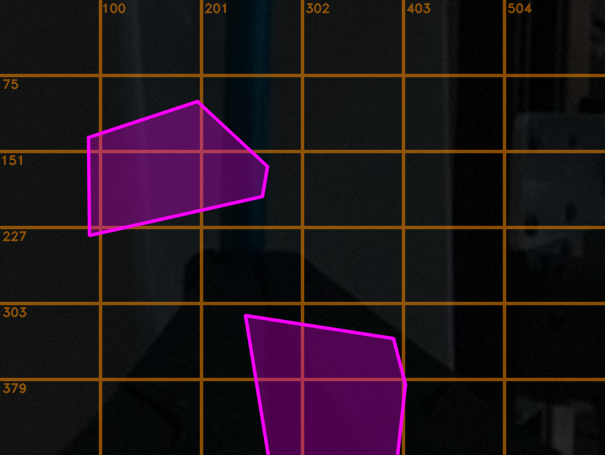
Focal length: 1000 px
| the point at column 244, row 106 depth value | 4.2 in. |
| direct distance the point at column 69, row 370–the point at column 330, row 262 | 4.8 in. |
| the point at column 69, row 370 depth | 4.2 in. |
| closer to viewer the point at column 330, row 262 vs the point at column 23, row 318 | The point at column 23, row 318. |
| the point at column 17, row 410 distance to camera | 4.4 in. |
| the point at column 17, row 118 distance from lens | 4.0 in. |
